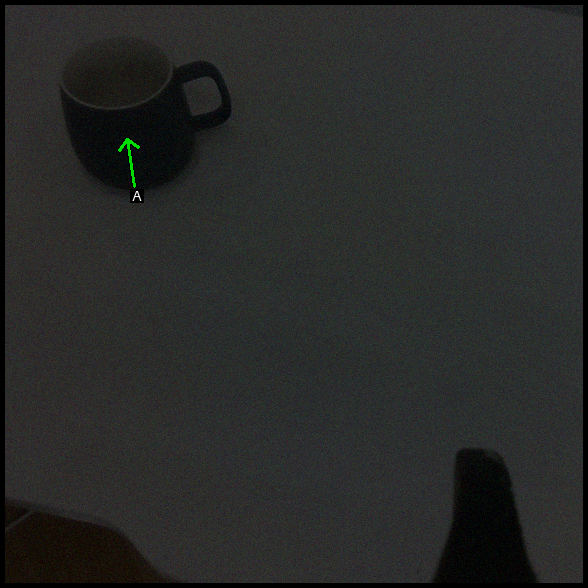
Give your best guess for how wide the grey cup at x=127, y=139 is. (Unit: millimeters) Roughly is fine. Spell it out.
One hundred thirty-two millimetres
